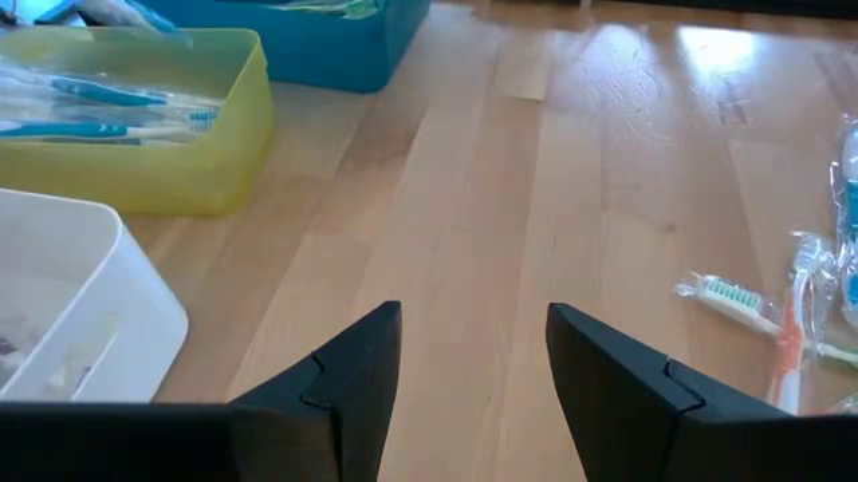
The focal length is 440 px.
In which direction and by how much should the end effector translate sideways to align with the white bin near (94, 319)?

Just about 148 mm to the left.

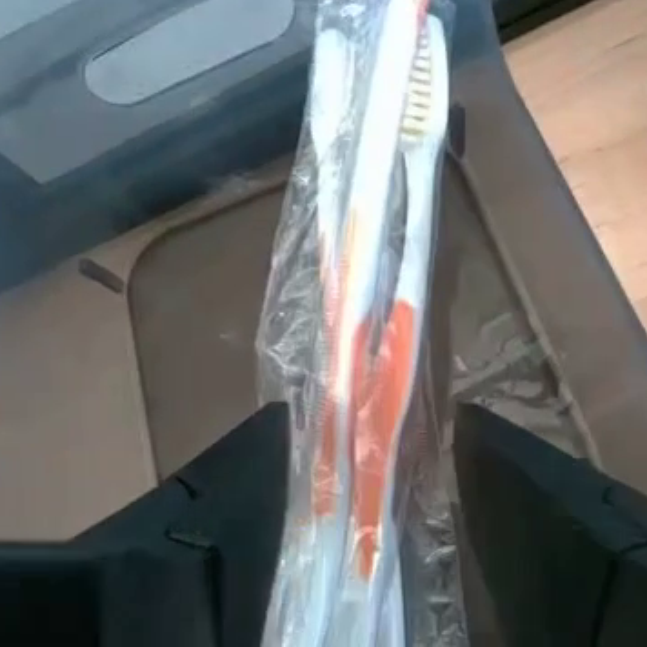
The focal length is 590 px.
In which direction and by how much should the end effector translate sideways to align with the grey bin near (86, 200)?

Just about 86 mm to the left.

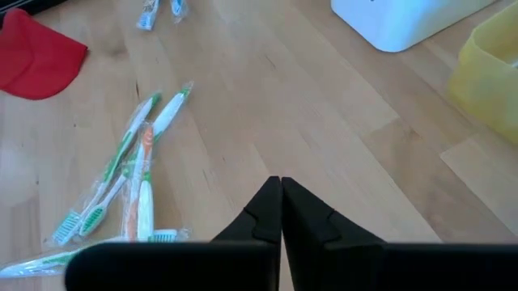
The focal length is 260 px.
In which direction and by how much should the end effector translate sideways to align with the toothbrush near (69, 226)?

Just about 192 mm to the left.

